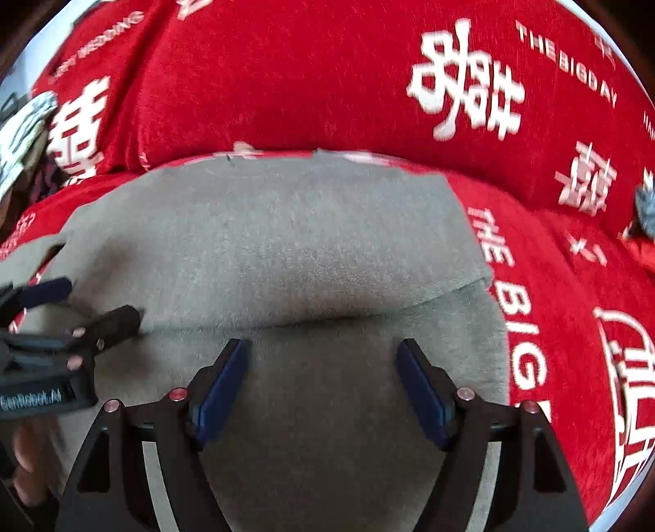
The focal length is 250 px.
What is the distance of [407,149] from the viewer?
0.32 m

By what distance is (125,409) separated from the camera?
0.06 metres

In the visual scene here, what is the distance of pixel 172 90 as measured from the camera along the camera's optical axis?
27.5 cm

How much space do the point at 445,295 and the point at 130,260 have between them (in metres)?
0.23

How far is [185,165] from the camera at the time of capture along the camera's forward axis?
30.2cm

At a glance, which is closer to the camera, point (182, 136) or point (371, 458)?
point (371, 458)

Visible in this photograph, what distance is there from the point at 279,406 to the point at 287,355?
2.5 centimetres

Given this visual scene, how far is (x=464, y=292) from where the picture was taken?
134mm

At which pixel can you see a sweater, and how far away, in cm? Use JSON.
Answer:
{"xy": [270, 246], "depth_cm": 16.4}

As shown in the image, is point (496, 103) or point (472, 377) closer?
point (472, 377)

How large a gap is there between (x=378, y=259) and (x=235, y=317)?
0.09m

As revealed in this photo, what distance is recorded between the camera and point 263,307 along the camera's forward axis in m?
0.13

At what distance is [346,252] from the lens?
159 mm

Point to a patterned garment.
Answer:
(21, 135)

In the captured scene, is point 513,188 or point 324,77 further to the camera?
point 513,188

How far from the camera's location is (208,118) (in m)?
0.31

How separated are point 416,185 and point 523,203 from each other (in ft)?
0.98

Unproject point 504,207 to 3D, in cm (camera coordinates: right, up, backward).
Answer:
(25.0, 9.8, -26.5)

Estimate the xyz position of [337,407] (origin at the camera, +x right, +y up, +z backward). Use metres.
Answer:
(0.007, -0.057, -0.101)
